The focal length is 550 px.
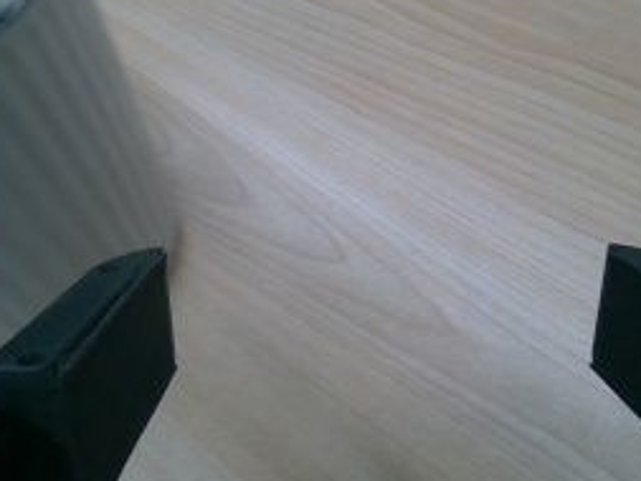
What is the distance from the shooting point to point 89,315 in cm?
7.2

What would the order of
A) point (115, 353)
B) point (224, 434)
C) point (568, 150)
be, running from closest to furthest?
point (115, 353) → point (224, 434) → point (568, 150)

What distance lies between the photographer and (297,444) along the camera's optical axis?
0.492ft

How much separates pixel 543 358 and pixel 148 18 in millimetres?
210

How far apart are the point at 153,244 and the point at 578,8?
0.693 ft

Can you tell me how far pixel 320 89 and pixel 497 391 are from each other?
0.428 ft

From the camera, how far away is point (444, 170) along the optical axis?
0.645 ft

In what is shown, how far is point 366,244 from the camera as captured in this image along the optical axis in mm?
182

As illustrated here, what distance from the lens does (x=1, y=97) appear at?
0.094 meters

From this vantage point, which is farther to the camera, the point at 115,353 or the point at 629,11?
the point at 629,11

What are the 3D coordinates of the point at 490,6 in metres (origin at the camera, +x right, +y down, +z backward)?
(0.076, -0.105, -0.243)

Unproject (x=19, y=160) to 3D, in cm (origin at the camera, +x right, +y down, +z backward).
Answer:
(-5.6, -1.5, -10.4)

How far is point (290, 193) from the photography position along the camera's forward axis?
193 mm

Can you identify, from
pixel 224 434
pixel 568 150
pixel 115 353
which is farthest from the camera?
pixel 568 150

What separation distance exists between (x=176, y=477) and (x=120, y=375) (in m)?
0.084

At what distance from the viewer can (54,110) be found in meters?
0.106

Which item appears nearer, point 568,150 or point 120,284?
point 120,284

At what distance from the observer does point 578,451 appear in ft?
0.482

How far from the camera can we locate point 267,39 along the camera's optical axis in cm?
23.4

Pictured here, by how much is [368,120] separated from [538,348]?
0.336ft

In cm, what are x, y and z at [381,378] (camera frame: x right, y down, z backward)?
(1.8, 4.0, -15.9)

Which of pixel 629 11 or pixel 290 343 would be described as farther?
pixel 629 11
